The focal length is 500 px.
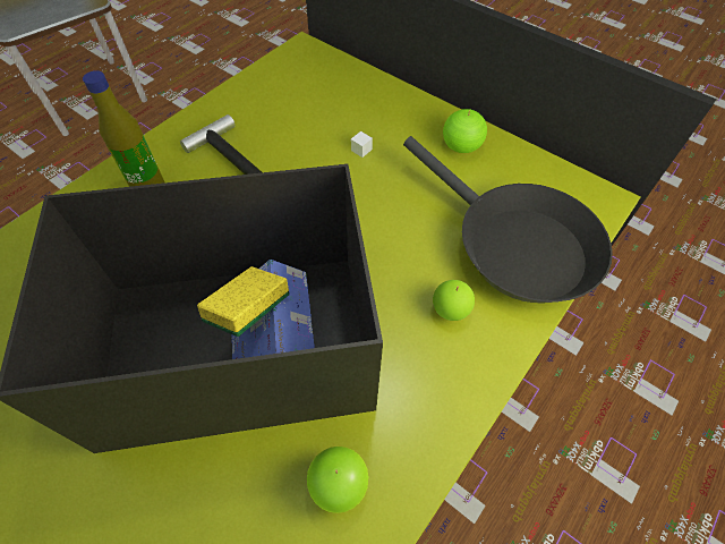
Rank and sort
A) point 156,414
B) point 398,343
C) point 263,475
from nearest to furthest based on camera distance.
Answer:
point 156,414 < point 263,475 < point 398,343

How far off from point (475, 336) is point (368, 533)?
0.315 m

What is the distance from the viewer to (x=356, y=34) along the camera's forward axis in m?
1.151

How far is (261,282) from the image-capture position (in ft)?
2.141

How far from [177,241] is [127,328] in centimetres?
16.1

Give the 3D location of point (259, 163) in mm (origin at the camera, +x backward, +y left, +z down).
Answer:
(-961, 197, -208)

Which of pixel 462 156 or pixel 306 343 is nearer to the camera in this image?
pixel 306 343

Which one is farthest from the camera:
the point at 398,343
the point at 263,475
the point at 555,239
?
the point at 555,239

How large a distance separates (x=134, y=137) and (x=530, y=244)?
26.77 inches

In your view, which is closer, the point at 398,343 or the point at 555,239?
the point at 398,343

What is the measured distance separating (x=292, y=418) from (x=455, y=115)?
0.618 m

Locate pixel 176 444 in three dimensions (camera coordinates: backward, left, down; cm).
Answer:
(-67.2, 25.0, 23.2)

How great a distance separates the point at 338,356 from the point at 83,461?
400 millimetres

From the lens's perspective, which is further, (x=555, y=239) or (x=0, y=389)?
(x=555, y=239)

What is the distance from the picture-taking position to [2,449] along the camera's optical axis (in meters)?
0.667

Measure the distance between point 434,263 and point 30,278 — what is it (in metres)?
0.565

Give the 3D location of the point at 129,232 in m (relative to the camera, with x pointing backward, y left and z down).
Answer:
(-0.695, 0.323, -0.054)

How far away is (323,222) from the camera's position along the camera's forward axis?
0.742m

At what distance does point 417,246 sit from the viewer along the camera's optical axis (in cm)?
85.6

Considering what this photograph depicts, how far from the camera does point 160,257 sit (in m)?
0.751

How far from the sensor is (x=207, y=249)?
753 millimetres

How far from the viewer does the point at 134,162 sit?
840 mm

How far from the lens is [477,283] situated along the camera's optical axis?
816 millimetres
